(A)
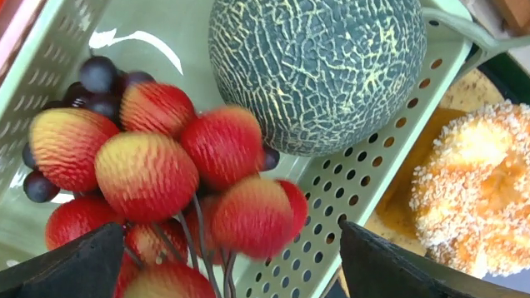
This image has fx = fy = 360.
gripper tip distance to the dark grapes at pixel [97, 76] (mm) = 112
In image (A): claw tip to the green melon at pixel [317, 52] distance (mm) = 87
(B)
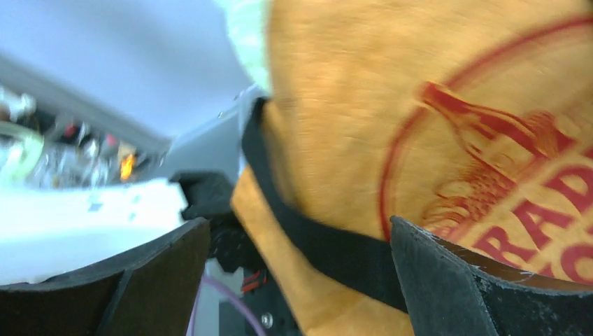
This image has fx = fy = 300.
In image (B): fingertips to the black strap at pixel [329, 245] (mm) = 28
